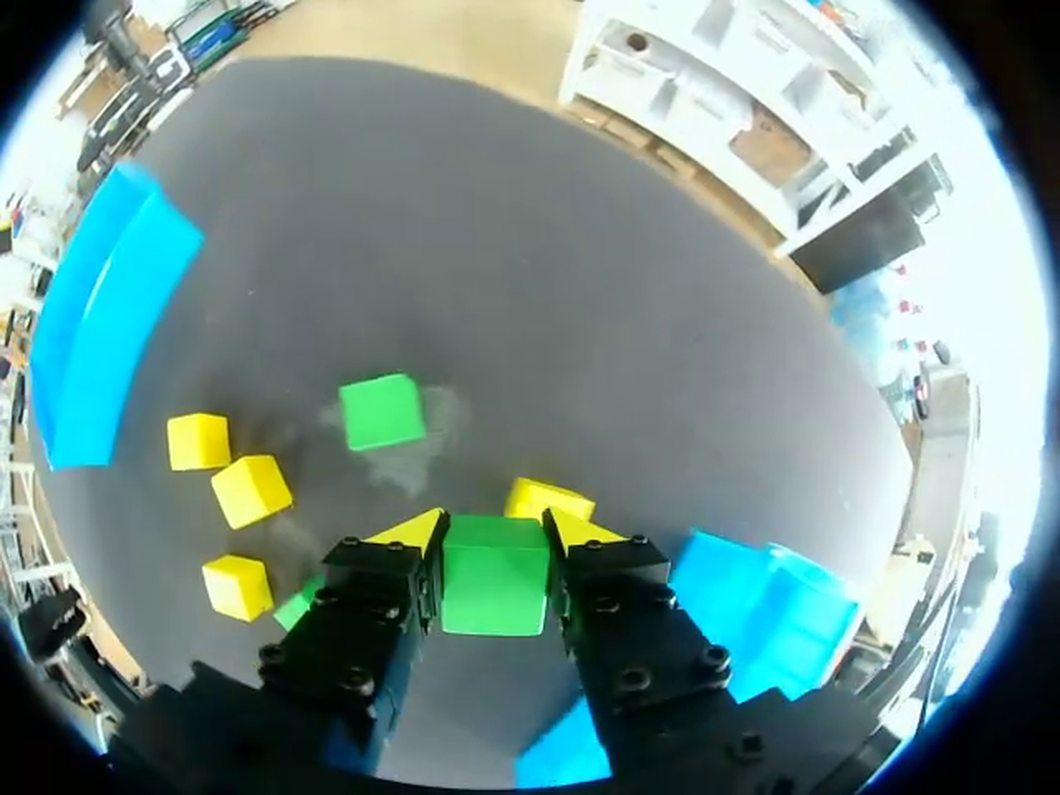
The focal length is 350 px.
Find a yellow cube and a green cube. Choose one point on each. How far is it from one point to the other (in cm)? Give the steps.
Yellow cube: at (252, 489), depth ≈ 13.4 cm
Green cube: at (381, 406), depth ≈ 14.5 cm
Difference in the image plane ≈ 8.3 cm
Depth difference = 14.5 − 13.4 = 1.1 cm
Distance = √(difference in the image plane² + depth difference²) = √(8.3² + 1.1²) = 8.4 cm
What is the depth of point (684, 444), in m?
0.18
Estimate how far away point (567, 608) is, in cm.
7.4
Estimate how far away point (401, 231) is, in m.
0.18
